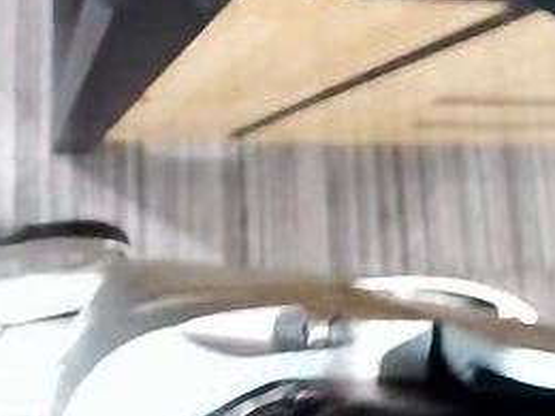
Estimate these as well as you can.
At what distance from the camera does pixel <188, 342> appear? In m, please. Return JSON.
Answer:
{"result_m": 0.124}
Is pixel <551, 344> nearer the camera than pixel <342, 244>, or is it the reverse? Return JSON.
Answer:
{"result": "pixel <551, 344>"}
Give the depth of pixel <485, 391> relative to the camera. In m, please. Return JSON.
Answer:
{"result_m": 0.087}
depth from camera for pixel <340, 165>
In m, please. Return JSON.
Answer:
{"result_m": 0.725}
